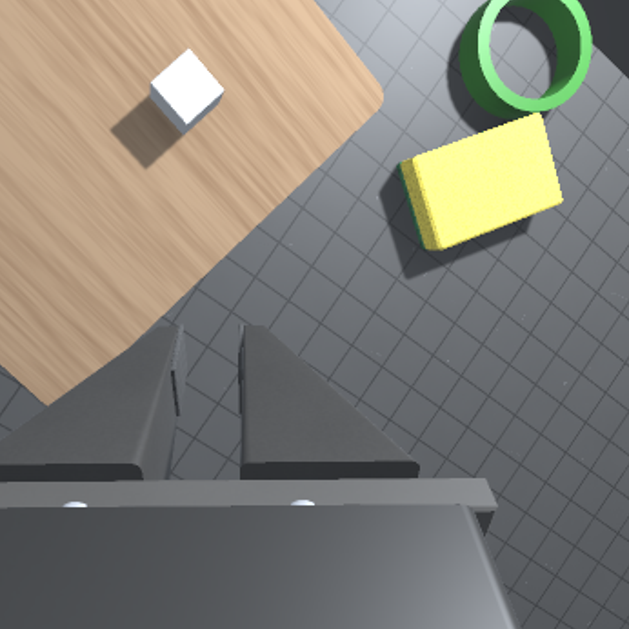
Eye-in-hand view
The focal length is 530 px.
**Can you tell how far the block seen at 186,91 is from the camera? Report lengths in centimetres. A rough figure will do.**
About 33 cm.

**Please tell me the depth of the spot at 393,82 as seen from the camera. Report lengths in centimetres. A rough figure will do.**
About 40 cm from the camera.

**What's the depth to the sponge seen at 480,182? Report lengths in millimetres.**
About 403 mm from the camera.

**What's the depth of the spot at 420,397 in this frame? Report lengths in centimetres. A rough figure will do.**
The depth is 44 cm.

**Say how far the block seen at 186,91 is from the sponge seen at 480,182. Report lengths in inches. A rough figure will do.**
Approximately 9 in.

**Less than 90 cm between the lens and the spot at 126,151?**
yes

